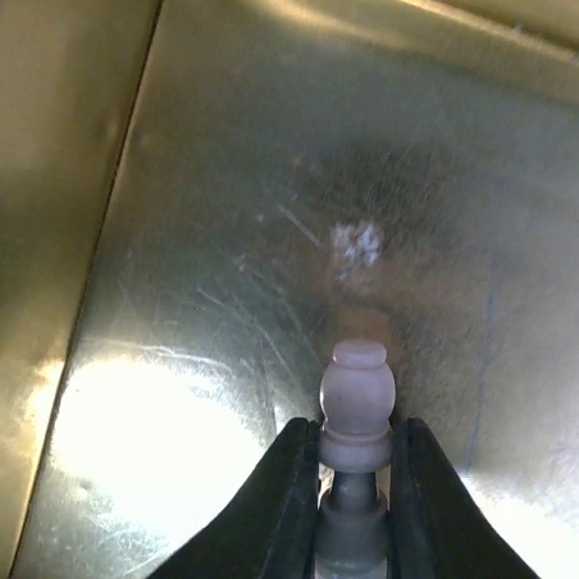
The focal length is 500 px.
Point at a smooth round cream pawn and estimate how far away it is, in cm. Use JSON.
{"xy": [359, 381], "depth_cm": 9.0}
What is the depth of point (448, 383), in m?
0.100
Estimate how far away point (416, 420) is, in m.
0.088
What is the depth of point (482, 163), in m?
0.094
